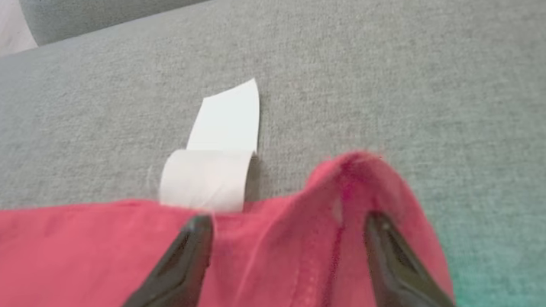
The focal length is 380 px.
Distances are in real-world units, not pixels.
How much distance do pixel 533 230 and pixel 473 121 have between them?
1.48 inches

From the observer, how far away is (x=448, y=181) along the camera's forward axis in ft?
0.35

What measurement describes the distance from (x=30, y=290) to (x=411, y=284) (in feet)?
0.38

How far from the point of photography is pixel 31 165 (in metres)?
0.16

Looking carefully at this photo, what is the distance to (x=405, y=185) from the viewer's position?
104 millimetres

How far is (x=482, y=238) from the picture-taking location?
9.5 centimetres

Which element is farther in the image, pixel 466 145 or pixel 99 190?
pixel 99 190

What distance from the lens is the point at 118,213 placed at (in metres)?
0.13

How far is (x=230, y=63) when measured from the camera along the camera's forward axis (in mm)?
166

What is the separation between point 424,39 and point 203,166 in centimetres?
9.4

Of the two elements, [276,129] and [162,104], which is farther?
[162,104]

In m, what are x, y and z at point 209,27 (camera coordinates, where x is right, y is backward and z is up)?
(-0.031, -0.193, 0.062)

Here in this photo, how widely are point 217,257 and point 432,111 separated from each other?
0.08m

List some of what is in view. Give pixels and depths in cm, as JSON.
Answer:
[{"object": "white paper-like label", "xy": [217, 149], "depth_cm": 13.7}]

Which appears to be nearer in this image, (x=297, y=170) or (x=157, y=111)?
(x=297, y=170)

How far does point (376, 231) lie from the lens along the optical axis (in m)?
0.10

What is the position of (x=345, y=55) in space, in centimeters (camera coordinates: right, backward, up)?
(2.8, -15.0, 3.8)

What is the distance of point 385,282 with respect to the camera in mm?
81
